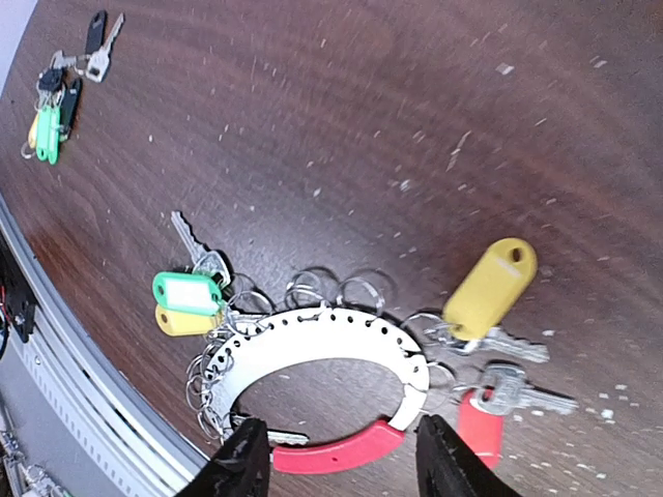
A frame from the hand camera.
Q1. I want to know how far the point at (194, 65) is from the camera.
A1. 173 mm.

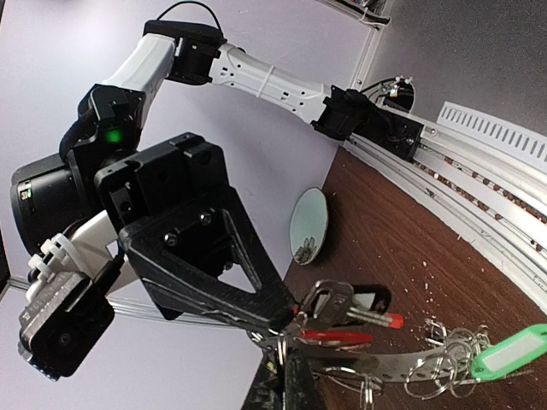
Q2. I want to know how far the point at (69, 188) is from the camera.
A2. 163 mm.

